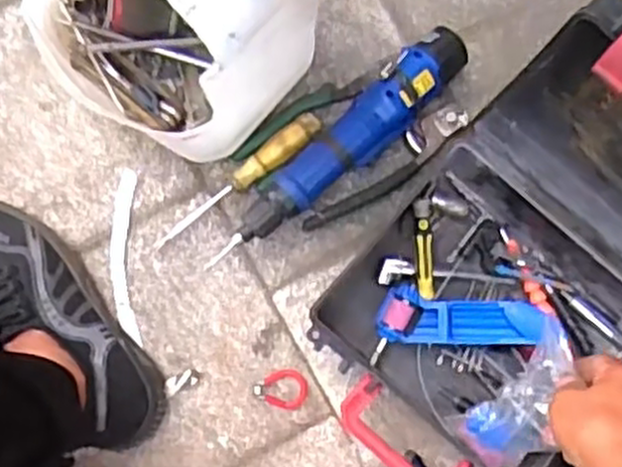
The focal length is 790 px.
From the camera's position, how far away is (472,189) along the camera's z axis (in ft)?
2.482

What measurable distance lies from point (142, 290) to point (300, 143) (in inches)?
7.99

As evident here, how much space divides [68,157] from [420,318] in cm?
36.5

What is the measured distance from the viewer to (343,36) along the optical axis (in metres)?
0.784

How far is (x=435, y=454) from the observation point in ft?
2.471

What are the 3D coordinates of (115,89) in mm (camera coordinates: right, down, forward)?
(-179, -131, 728)

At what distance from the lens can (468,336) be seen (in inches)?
28.50

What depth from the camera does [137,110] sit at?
734 millimetres

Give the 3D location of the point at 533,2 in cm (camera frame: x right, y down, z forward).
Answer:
(22.6, -23.4, 80.0)

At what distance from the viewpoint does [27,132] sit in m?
0.757

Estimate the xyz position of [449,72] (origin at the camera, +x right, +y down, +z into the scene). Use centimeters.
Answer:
(13.1, -15.2, 74.5)

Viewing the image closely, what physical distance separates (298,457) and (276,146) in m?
0.292

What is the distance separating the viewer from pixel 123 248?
750mm

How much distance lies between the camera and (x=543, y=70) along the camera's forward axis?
0.623 meters

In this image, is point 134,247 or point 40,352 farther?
point 134,247

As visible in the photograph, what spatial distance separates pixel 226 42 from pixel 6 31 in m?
0.379

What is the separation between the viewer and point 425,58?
73.5 cm

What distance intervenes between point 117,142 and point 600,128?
1.437ft

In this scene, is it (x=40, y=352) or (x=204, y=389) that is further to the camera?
(x=204, y=389)

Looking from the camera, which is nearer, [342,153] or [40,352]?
[40,352]

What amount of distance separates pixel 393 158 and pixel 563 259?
19.0 centimetres
